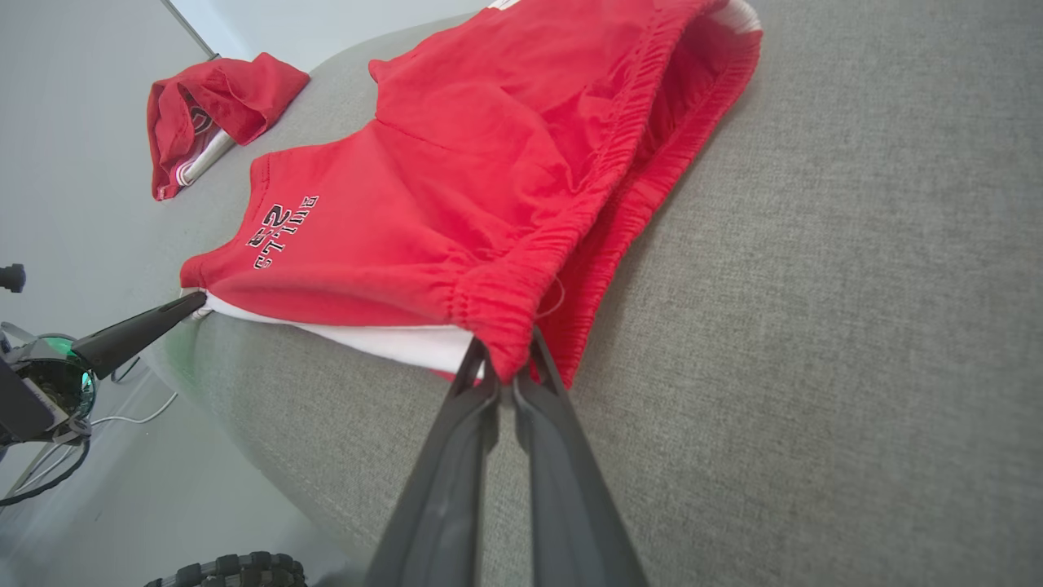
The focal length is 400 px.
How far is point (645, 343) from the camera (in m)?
0.139
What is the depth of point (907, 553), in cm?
9.0
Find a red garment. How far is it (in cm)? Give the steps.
Pixel: (233, 92)
Opposite edges: (184, 70), (232, 138)
Size in the image = √((232 − 184)² + (138 − 70)²) = 83 px
True size ≈ 8.4 cm
Depth = focal length × true size / size in the image = 400 × 8.4 / 83 = 40.5 cm
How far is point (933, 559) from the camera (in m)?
0.087
